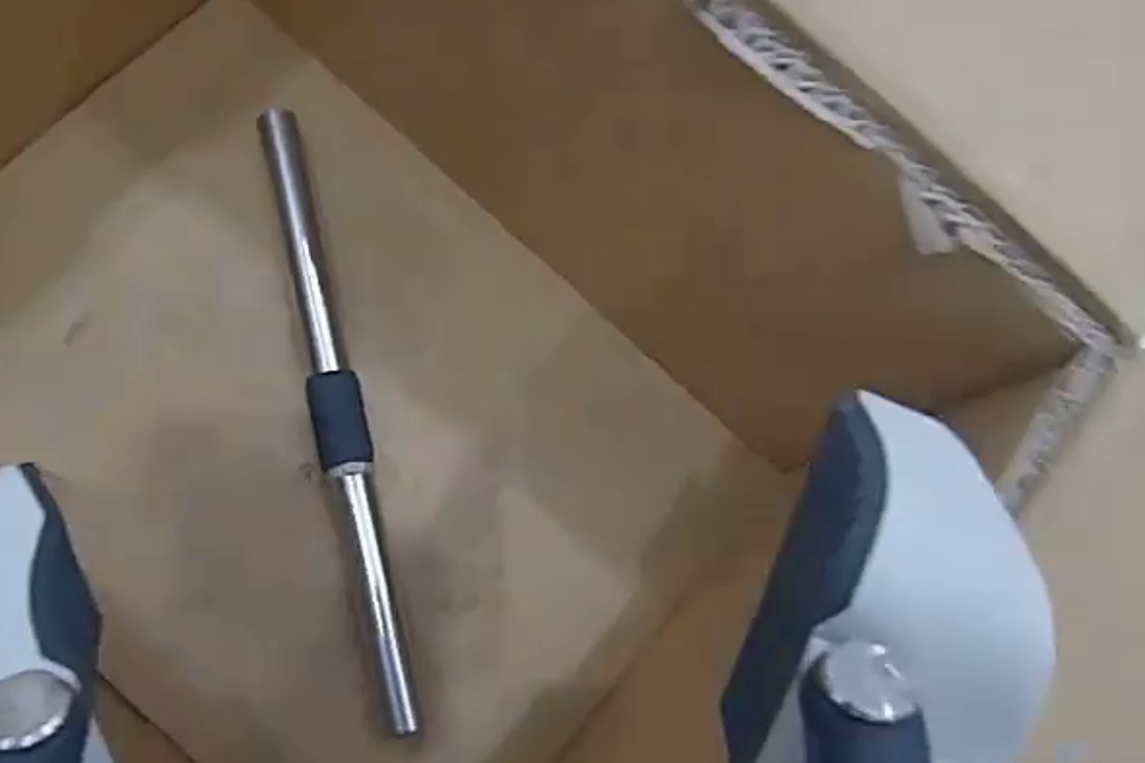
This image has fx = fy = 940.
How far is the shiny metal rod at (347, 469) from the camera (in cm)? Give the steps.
True span ~ 21.9 cm
Endpoints: (284, 110), (395, 735)
Apparent span = sqrt((395 - 284)**2 + (735 - 110)**2) = 635 px
Depth = focal length * true span / apparent span = 940 * 21.9 / 635 = 32.4 cm
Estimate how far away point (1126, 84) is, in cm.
21.6
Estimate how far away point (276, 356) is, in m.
0.332
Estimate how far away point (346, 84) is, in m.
0.360
